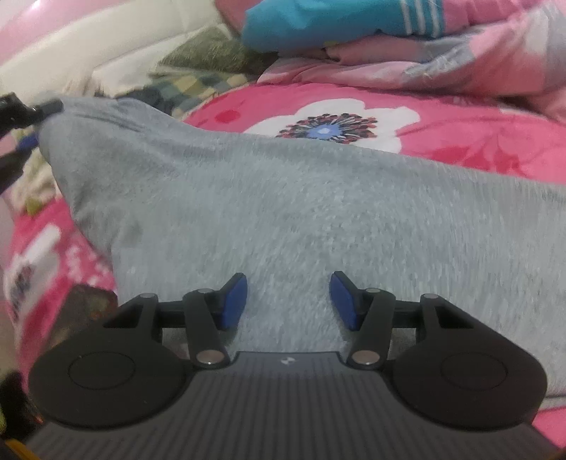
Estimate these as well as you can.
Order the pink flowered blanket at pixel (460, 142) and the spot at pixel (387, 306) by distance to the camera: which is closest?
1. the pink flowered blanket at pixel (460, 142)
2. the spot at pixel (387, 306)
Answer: 2
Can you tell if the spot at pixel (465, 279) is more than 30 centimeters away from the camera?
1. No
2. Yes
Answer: 1
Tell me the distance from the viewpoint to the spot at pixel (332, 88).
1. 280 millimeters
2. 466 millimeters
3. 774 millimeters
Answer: 2
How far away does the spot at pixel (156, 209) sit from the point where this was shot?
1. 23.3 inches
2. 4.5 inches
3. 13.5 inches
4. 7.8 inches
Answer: 4
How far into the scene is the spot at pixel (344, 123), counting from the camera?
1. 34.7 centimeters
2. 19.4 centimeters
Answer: 1
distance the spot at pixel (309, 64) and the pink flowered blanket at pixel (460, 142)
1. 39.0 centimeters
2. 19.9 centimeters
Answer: 1
